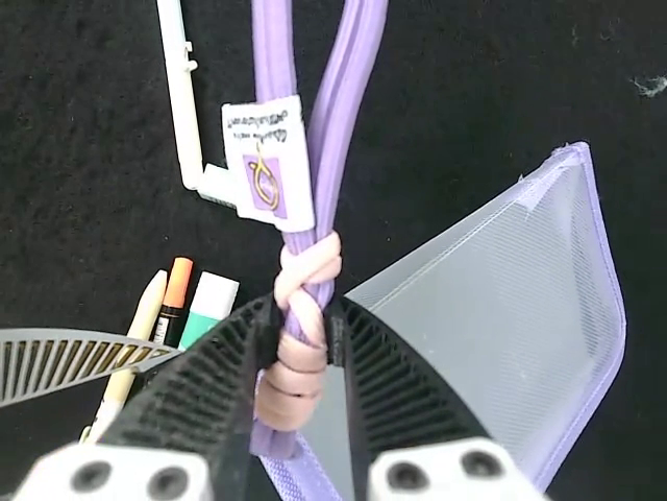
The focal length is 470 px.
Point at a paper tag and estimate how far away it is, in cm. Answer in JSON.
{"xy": [265, 135], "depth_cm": 10.3}
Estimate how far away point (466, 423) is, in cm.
8.6
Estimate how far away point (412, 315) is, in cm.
25.1
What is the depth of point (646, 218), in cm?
28.7
